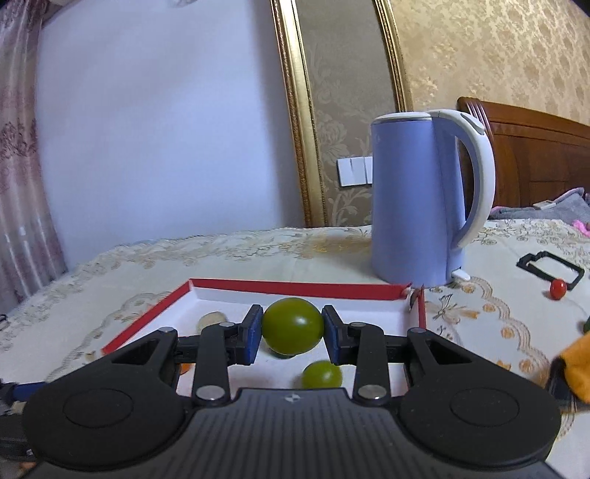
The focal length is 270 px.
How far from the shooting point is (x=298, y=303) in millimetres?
132

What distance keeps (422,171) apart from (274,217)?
2.425 ft

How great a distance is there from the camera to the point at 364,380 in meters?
0.062

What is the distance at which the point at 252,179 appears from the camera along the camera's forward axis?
0.966 meters

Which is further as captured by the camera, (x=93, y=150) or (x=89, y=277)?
(x=93, y=150)

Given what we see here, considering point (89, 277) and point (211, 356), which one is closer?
point (211, 356)

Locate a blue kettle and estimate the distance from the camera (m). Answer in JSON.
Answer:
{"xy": [417, 199], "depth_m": 0.316}

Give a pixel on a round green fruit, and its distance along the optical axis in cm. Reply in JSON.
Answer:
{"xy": [293, 326], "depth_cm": 12.4}

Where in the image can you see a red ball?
(558, 288)

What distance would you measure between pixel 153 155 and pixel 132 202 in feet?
0.717

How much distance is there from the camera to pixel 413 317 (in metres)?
0.267

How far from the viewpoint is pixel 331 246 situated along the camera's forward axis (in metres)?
0.539

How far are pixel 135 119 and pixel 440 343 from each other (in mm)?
1170

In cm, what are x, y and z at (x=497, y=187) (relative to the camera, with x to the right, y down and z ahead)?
(74.5, -21.0, 77.5)

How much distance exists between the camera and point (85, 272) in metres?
0.608

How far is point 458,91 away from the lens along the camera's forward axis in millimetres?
791

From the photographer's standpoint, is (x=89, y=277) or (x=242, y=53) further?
(x=242, y=53)

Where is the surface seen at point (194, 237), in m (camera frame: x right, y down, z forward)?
(-0.270, -0.023, 0.742)

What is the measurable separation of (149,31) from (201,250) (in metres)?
0.953

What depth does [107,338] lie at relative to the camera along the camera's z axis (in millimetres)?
321

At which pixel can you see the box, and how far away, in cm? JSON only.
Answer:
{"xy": [295, 286], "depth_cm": 34.2}
